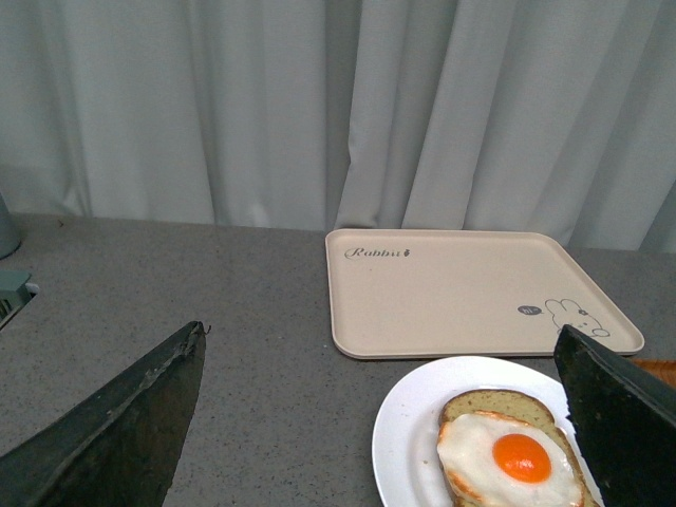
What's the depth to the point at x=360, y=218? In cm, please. 67.7 cm
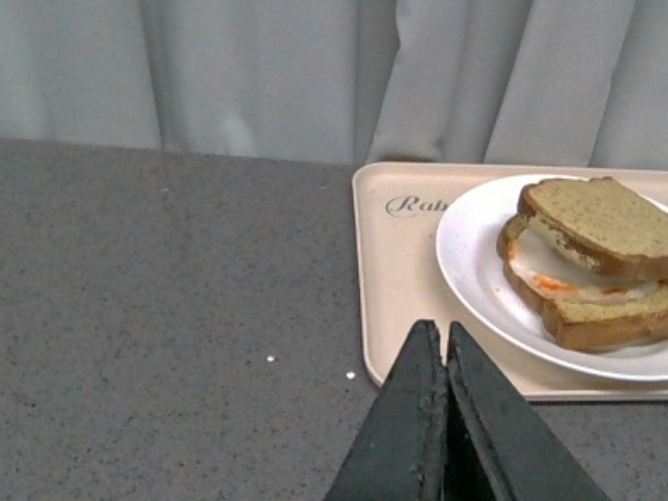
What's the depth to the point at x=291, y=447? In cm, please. 39.3 cm
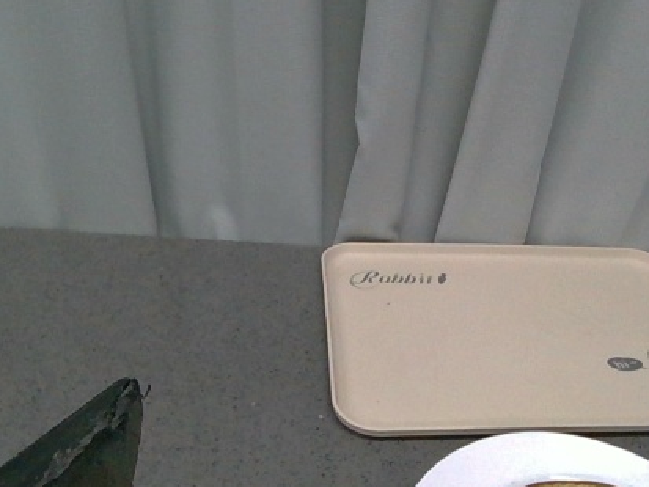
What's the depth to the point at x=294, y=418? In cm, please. 46.5 cm
